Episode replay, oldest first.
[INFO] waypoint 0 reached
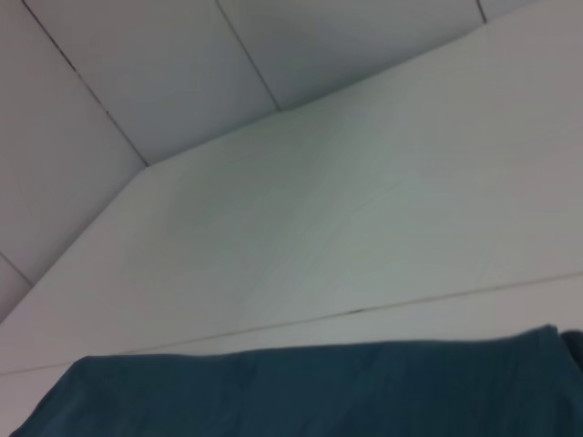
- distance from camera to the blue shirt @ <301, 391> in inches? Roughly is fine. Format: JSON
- {"result_in": 16}
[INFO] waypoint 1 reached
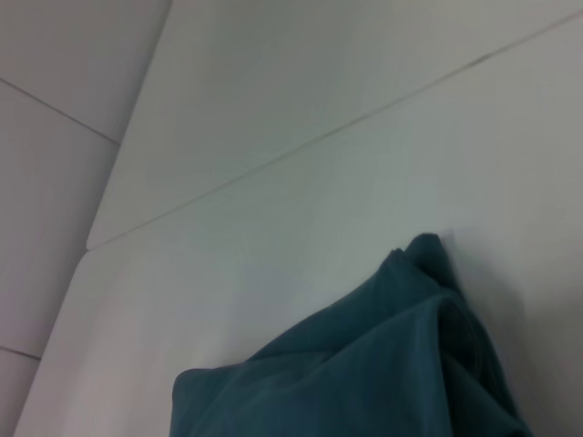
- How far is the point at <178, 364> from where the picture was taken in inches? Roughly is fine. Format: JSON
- {"result_in": 20}
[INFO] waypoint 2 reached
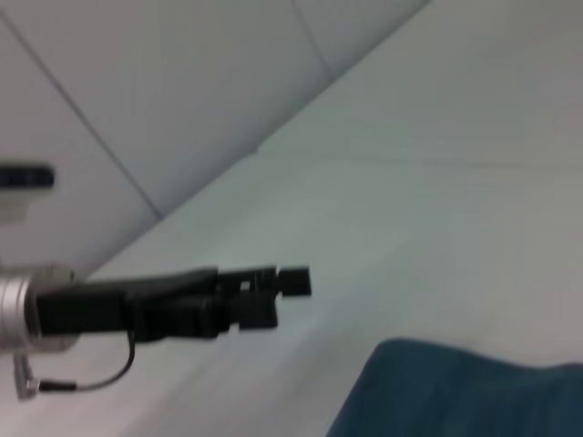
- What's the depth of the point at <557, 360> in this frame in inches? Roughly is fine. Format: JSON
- {"result_in": 12}
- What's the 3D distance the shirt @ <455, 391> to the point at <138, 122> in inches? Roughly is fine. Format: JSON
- {"result_in": 25}
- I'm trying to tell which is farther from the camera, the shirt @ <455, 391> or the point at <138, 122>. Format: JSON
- {"result": "point at <138, 122>"}
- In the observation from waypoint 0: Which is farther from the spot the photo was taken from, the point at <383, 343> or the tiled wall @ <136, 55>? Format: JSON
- {"result": "tiled wall @ <136, 55>"}
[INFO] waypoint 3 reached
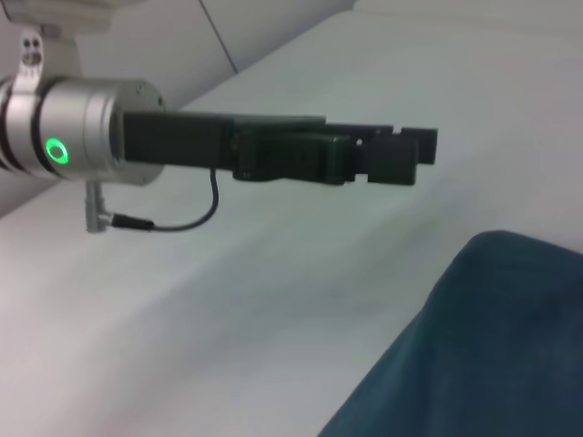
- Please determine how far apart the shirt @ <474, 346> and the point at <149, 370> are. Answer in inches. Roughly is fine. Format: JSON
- {"result_in": 8}
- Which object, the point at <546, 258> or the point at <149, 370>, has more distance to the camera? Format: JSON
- {"result": "point at <149, 370>"}
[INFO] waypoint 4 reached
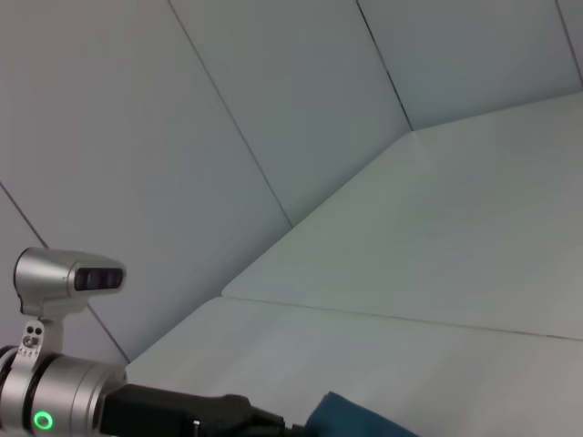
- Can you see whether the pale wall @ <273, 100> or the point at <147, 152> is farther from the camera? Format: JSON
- {"result": "pale wall @ <273, 100>"}
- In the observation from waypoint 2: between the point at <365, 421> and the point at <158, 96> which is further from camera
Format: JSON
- {"result": "point at <158, 96>"}
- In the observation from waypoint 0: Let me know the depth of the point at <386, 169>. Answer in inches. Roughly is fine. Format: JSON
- {"result_in": 25}
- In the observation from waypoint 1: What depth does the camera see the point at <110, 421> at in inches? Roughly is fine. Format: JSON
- {"result_in": 22}
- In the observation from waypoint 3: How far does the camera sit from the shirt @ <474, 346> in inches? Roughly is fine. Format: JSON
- {"result_in": 11}
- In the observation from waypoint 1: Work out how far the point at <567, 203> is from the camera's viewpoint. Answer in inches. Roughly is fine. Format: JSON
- {"result_in": 11}
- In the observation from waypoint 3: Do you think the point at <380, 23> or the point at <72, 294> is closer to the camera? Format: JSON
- {"result": "point at <72, 294>"}
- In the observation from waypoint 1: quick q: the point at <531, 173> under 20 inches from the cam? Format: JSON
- {"result": true}
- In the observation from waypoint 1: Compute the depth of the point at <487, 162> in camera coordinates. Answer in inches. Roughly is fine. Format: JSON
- {"result_in": 13}
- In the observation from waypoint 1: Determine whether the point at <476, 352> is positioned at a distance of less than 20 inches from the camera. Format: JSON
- {"result": true}
